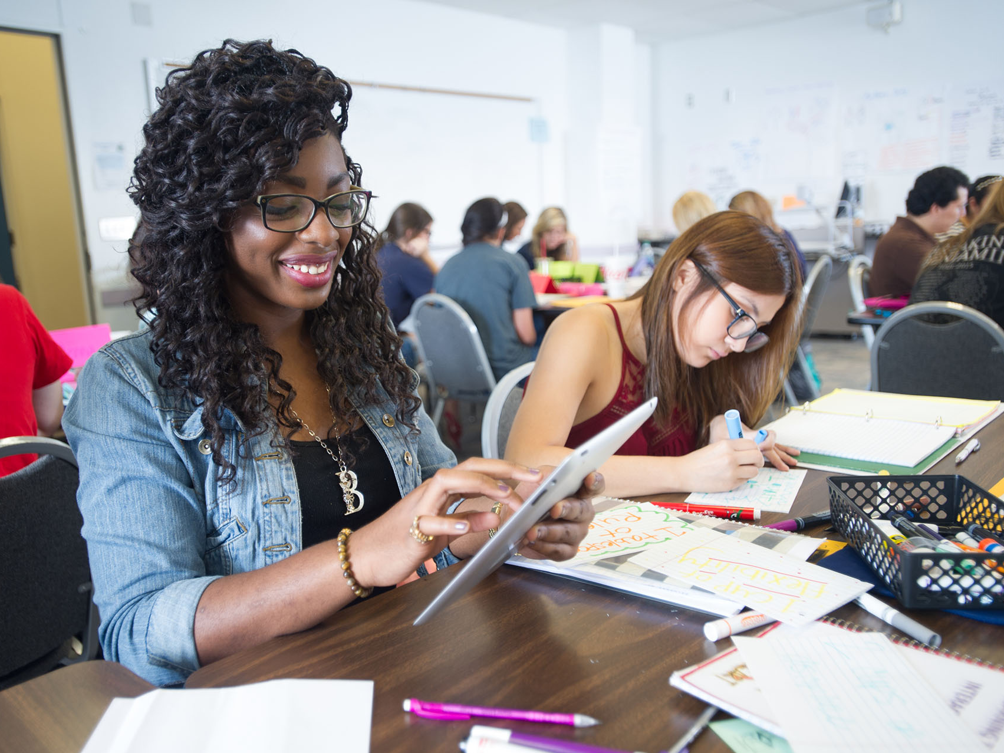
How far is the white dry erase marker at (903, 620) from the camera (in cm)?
73.4
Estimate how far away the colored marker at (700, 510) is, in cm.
109.9
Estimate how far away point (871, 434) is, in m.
1.419
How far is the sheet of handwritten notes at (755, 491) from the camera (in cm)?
118.4
